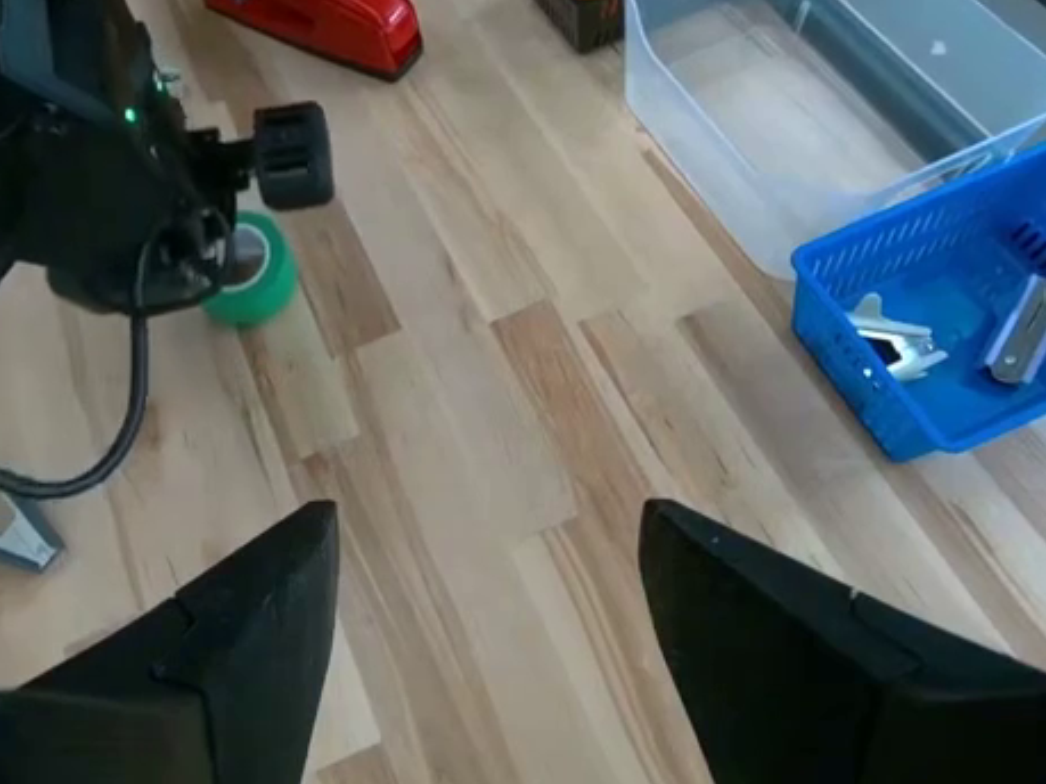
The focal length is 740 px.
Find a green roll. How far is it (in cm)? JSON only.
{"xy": [258, 295], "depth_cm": 41.4}
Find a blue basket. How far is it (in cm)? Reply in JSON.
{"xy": [1042, 217], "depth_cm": 37.3}
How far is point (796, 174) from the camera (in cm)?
43.6
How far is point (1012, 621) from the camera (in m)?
0.324
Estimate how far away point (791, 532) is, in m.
0.351
